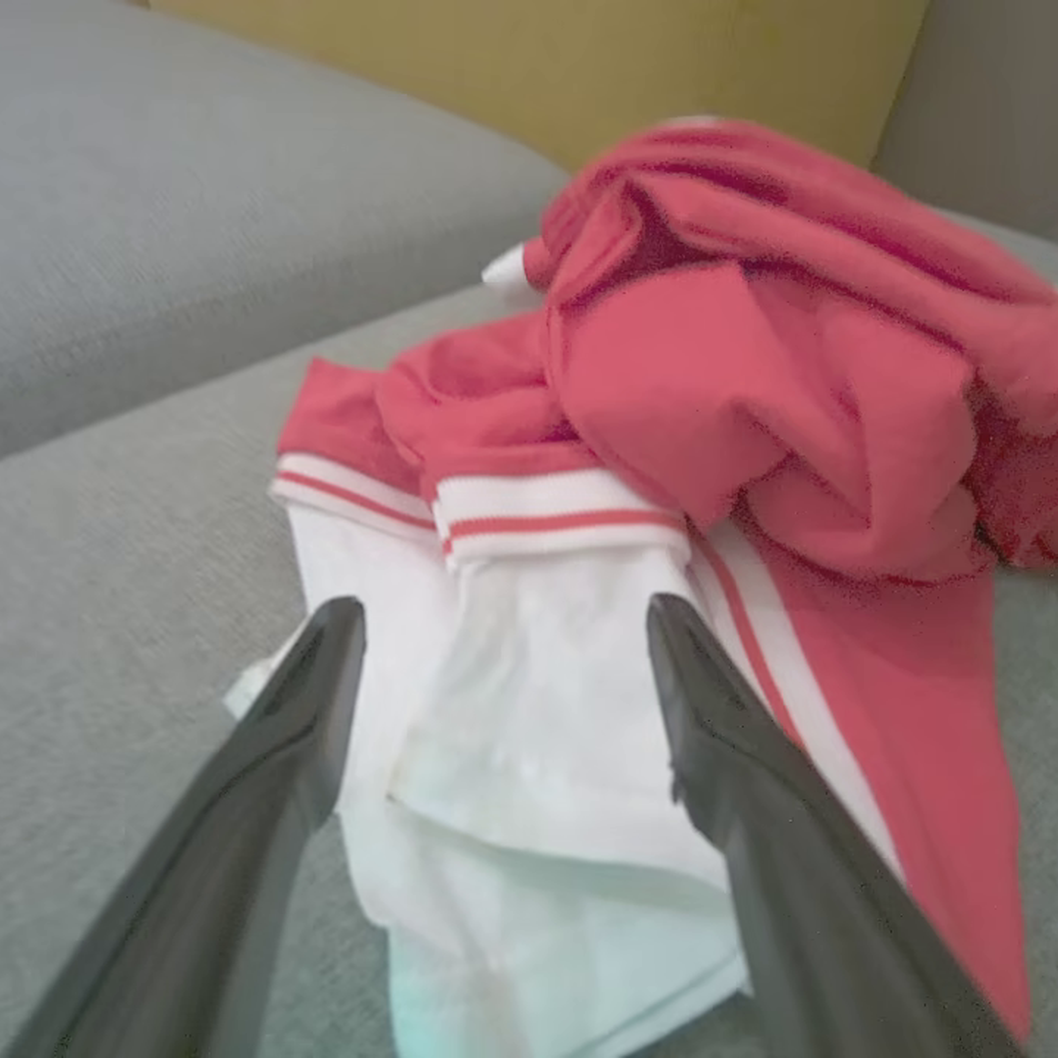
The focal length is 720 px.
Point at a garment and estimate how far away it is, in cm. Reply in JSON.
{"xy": [781, 382], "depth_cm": 13.5}
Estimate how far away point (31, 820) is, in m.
0.143
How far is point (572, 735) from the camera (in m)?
0.134
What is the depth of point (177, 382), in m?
0.407
